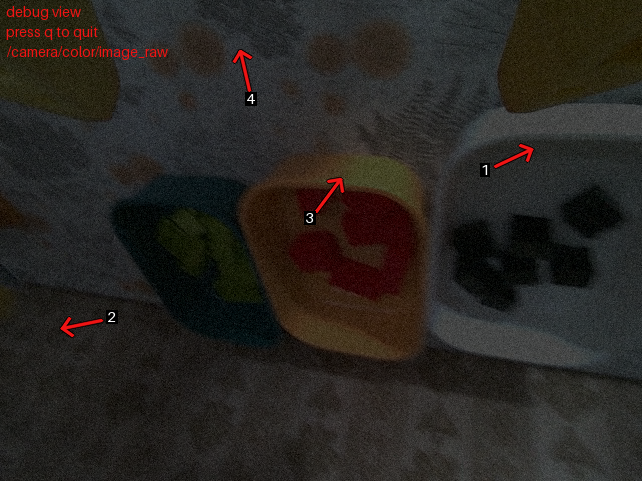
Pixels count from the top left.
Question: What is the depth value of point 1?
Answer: 11.6 inches

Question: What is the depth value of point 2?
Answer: 26.9 inches

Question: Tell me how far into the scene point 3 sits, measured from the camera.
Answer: 11.6 inches

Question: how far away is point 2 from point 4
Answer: 24.5 inches

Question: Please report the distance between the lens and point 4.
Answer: 12.2 inches

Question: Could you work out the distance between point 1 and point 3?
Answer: 5.8 inches

